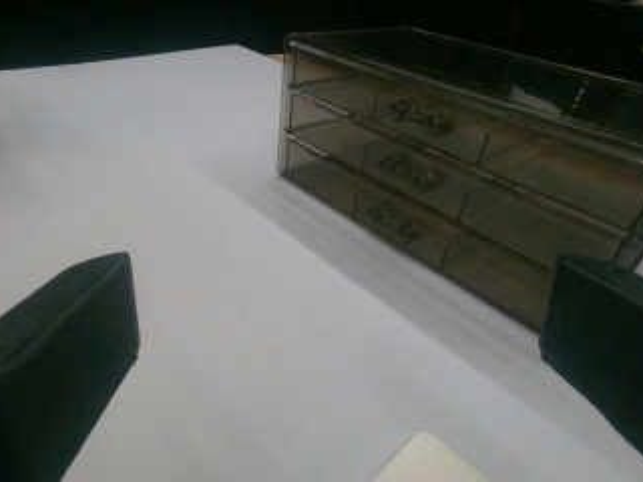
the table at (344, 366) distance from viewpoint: 202 mm.
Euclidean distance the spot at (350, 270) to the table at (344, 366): 70 mm.
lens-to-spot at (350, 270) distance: 258 mm.
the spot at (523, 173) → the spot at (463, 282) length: 70 mm.
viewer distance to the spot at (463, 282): 253 mm.
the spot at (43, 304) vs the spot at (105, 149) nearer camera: The spot at (43, 304).
